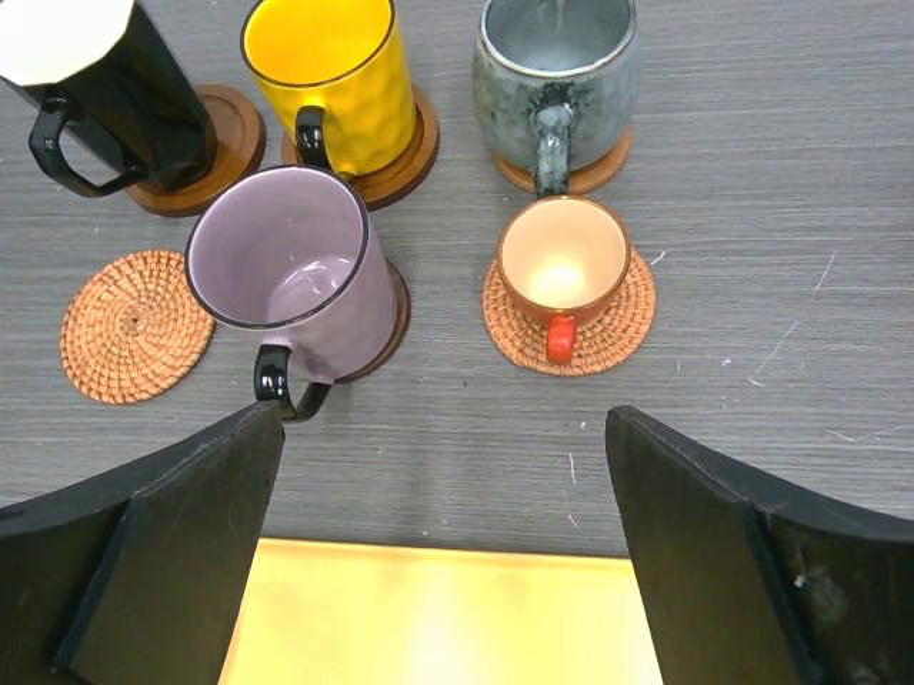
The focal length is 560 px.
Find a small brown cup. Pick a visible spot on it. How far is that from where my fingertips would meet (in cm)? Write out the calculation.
Where the fingertips would meet: at (441, 416), depth ≈ 14.9 cm
Small brown cup: at (566, 246), depth ≈ 27.9 cm
Forward = object depth - fingertip depth = 27.9 - 14.9 = 13.0 cm
Right of the fingertips ≈ 6.0 cm
Down from the fingertips ≈ -6.9 cm
Total distance = √(forward² + right² + down²) = √(13.0² + 6.0² + (-6.9)²) = 15.9 cm
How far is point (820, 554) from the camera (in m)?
0.063
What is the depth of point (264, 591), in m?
0.295
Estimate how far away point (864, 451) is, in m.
0.283
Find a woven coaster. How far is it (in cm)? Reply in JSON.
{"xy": [134, 331], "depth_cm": 35.8}
